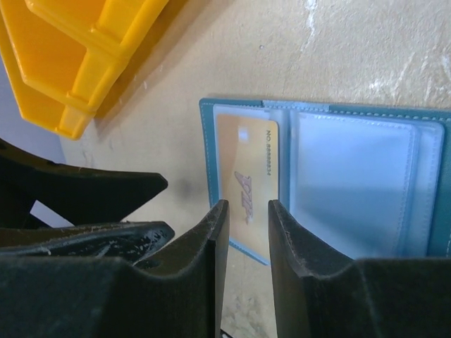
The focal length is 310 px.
Since the gold card won't move, the orange three-compartment plastic bin located at 97,40 must go to the right in the image to meet it.
In this shot, the vertical image direction of the orange three-compartment plastic bin located at 97,40 with respect to the gold card is up.
